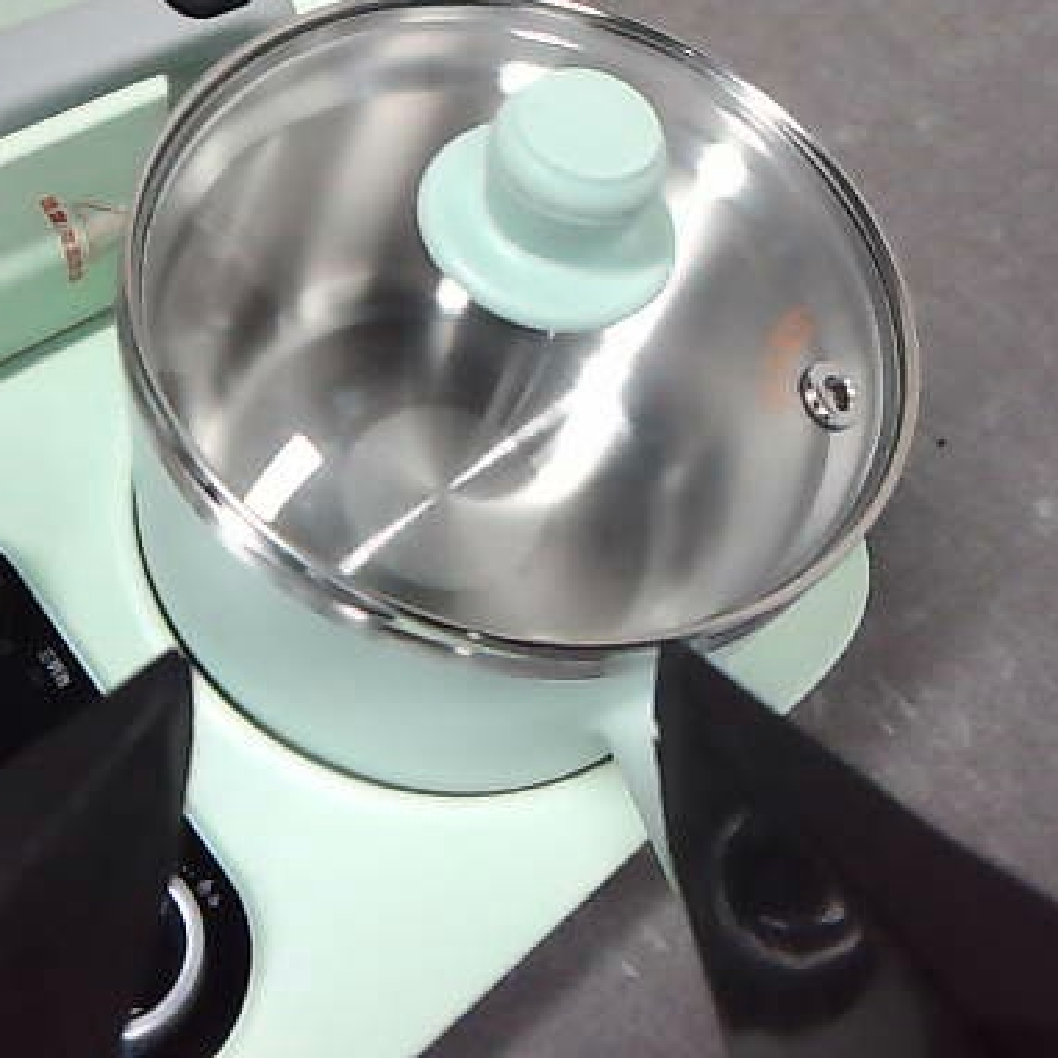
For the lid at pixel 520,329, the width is 153 millimetres.
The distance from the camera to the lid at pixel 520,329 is 241 millimetres.
